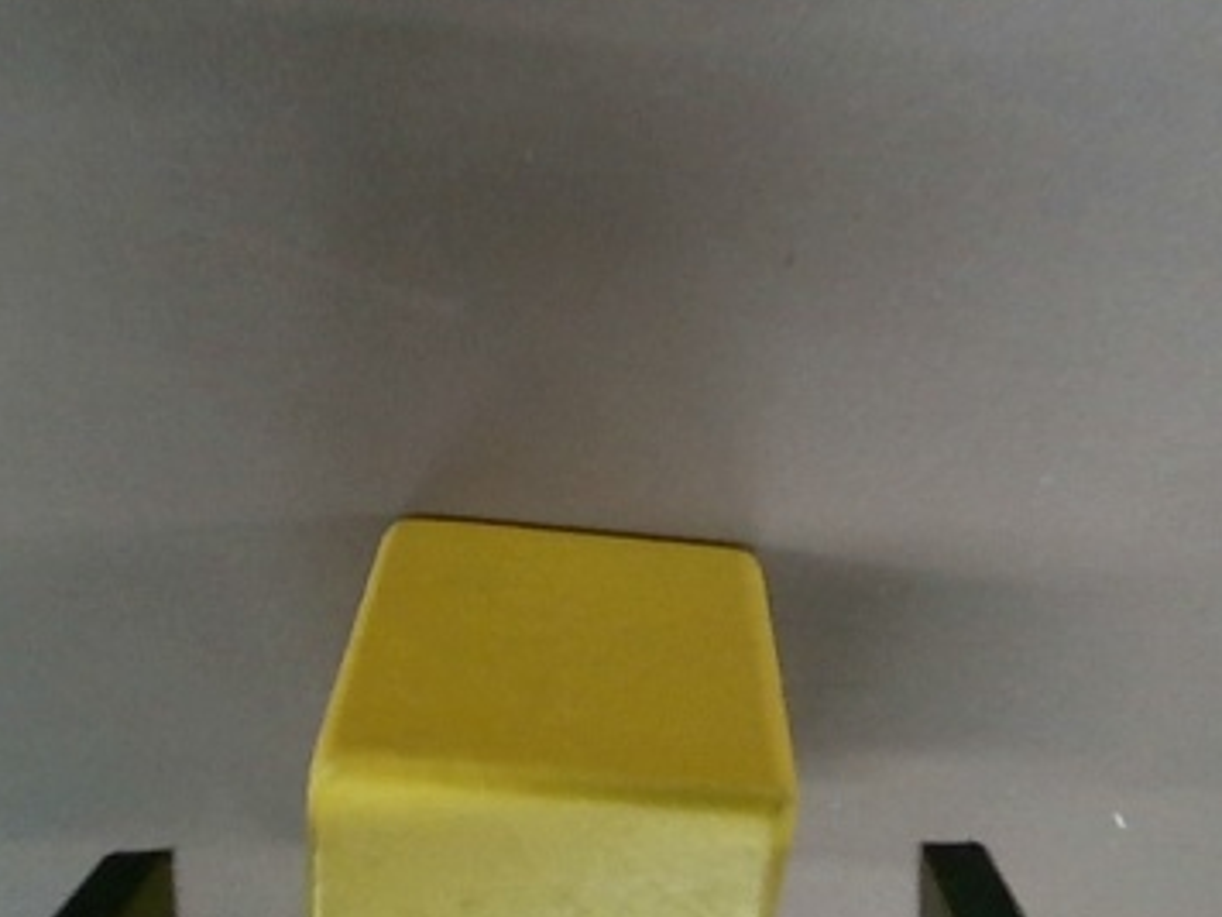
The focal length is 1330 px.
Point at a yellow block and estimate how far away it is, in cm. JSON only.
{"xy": [550, 863], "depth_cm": 13.6}
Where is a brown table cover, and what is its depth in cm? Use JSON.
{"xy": [629, 80], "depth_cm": 15.1}
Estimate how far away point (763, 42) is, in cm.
14.9
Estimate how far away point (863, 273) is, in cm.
16.0
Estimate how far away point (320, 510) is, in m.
0.174
